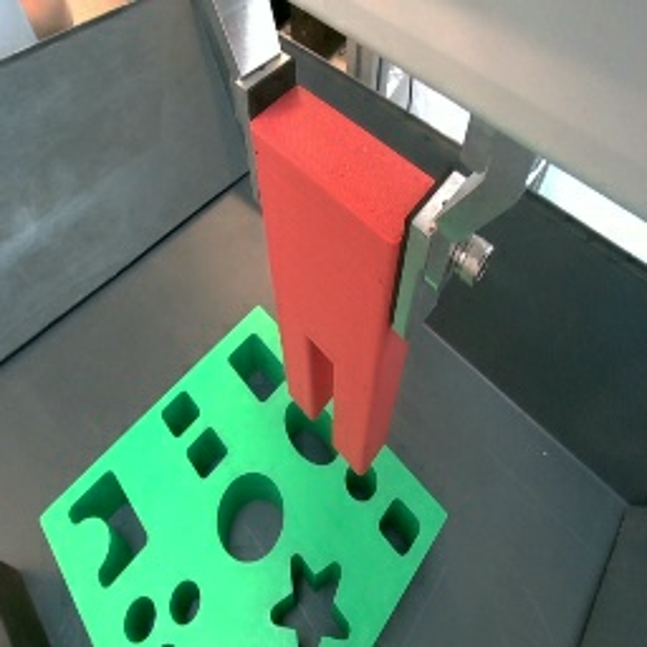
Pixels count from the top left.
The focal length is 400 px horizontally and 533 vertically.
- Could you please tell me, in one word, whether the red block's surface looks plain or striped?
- Plain
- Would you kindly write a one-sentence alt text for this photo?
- A gripper holds a red two-legged block above a green board with cut-out shapes.
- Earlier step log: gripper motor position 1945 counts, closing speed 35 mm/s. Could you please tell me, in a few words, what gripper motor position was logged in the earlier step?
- 1945 counts
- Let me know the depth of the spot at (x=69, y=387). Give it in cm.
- The depth is 41.1 centimeters.
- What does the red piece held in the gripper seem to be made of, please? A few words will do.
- Dense foam, by the look of it
